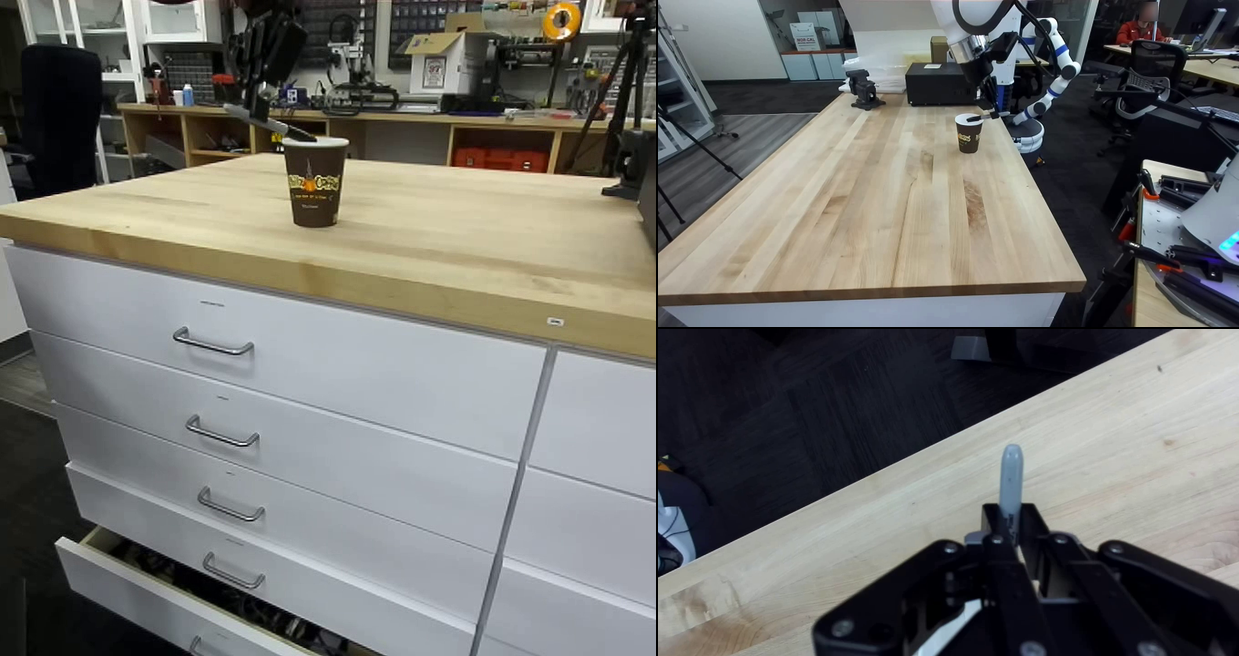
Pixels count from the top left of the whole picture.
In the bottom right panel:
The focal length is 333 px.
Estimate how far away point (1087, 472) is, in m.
0.29
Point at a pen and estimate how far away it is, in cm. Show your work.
Location: (1011, 474)
Opposite edges: (1000, 493), (1021, 494)
Size in the image = √((1021 - 1000)² + (494 - 493)²) = 21 px
True size ≈ 1.1 cm
Distance from the camera = focal length · true size / size in the image = 333 · 1.1 / 21 = 17.4 cm
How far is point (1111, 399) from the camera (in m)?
0.29
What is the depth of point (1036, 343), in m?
1.15
